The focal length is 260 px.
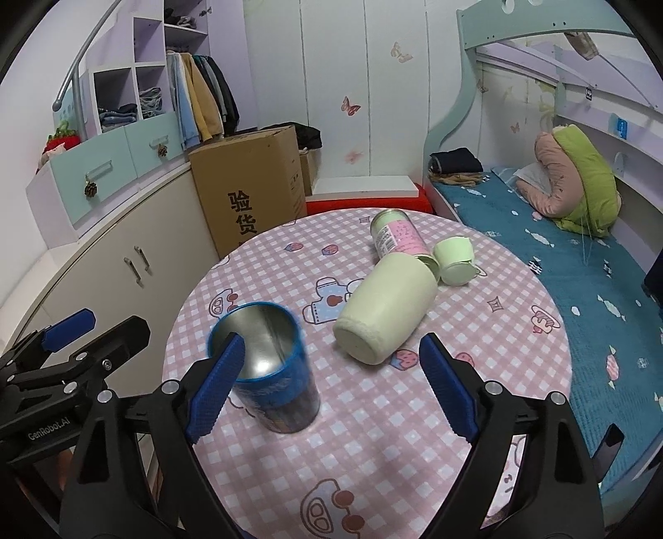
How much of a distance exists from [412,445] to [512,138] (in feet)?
6.838

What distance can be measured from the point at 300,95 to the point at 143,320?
1.720m

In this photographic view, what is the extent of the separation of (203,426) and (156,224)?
1024 mm

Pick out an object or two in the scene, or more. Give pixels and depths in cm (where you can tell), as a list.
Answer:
- pink checked table (373,435): 19.4 cm
- blue metal cup (274,373): 14.1 cm
- bed (560,257)
- pink-labelled can (398,239): 32.5 cm
- small green lid (456,261): 30.7 cm
- pale green cup (390,311): 23.1 cm

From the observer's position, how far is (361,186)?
155.7 centimetres

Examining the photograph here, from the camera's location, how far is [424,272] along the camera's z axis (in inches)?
10.20

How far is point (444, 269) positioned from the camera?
320 millimetres

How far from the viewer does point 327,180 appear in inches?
66.59

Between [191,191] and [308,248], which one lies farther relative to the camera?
[191,191]

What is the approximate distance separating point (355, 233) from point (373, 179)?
4.278 feet

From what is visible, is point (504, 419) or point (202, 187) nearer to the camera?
point (504, 419)

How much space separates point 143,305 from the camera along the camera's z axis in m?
0.744

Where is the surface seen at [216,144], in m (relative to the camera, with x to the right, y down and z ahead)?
(-0.535, -0.569, 0.993)

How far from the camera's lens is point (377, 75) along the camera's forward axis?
4.185 feet

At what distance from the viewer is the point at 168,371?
25.6 centimetres

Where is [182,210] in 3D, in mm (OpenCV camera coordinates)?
(-673, -256, 990)

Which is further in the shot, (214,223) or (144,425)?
(214,223)

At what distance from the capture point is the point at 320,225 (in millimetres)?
513
